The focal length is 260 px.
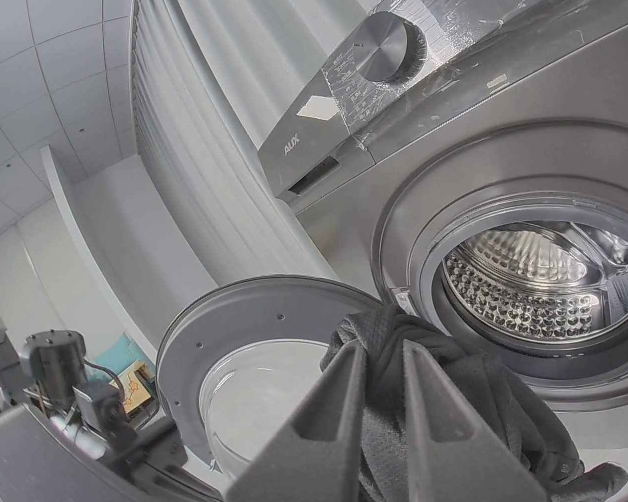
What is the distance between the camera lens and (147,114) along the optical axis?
2400 mm

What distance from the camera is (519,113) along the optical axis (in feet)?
0.43

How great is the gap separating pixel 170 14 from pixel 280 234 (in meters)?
1.45

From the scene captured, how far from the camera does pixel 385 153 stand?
0.24 metres

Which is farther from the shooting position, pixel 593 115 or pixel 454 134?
pixel 454 134

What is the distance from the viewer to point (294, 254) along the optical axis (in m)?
1.48

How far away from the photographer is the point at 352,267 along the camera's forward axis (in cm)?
41.4

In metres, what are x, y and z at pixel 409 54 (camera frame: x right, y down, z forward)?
(0.066, -0.149, 0.151)

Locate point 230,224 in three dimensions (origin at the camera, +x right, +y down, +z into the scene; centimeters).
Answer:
(-64.1, -19.1, 198.9)

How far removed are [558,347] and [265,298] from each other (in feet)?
1.52

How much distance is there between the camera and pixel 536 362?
0.31 m

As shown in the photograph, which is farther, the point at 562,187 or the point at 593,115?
the point at 562,187

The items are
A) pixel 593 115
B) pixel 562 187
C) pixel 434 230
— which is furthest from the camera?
pixel 434 230

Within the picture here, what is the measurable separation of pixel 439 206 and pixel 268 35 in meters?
0.90

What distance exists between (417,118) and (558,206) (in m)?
0.15

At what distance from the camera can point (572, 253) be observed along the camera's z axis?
14.81 inches

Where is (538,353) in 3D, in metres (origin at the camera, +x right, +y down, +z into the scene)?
(0.355, 0.191, 0.320)

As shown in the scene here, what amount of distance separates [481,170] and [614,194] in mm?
119

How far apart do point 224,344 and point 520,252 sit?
595mm

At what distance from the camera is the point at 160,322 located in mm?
3494

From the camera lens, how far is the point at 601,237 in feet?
1.01

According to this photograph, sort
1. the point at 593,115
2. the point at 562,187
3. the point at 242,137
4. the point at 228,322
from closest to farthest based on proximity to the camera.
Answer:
the point at 593,115 → the point at 562,187 → the point at 228,322 → the point at 242,137

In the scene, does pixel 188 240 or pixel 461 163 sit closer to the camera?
pixel 461 163
